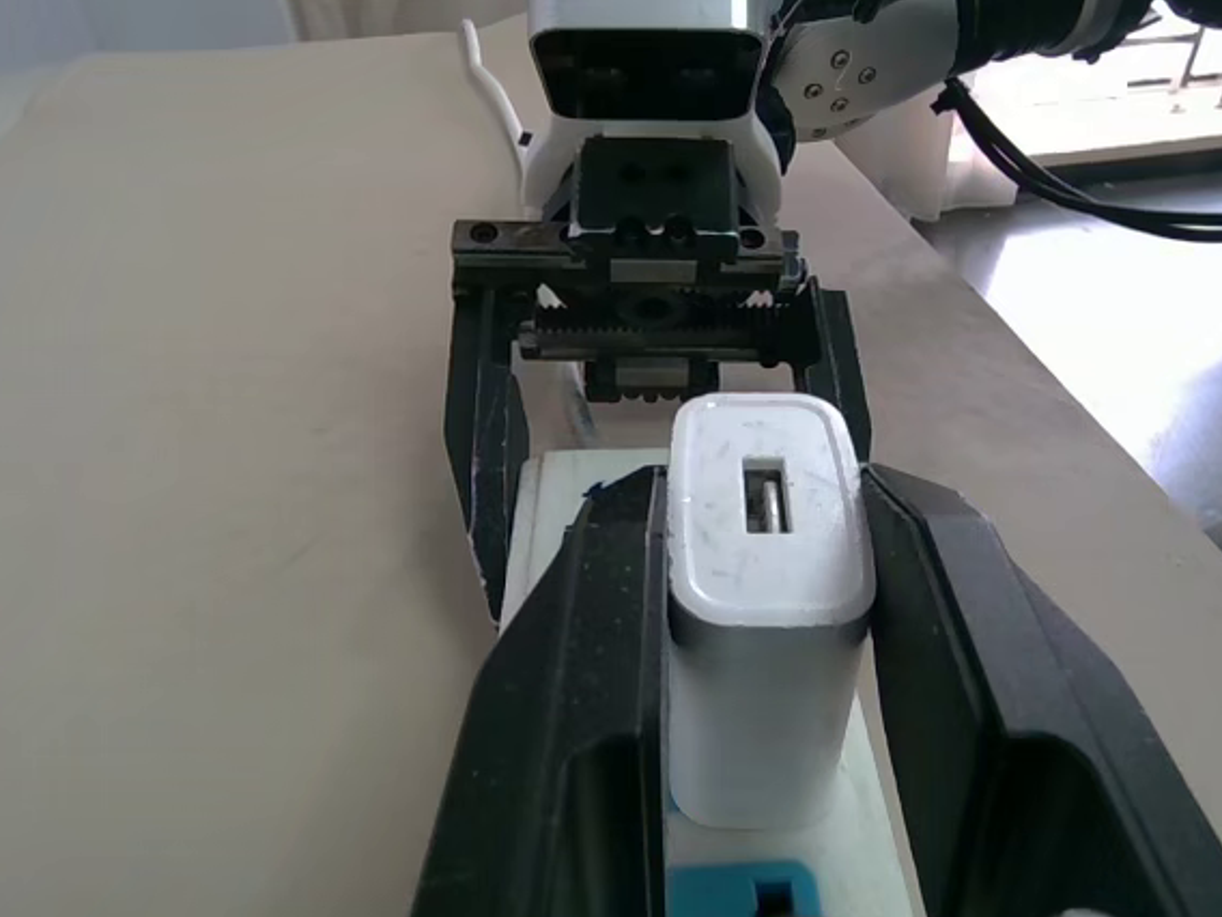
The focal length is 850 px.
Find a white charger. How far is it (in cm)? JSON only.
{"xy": [762, 621], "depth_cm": 8.4}
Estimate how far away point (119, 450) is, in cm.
22.6
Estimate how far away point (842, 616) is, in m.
0.085
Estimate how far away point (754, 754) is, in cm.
10.0
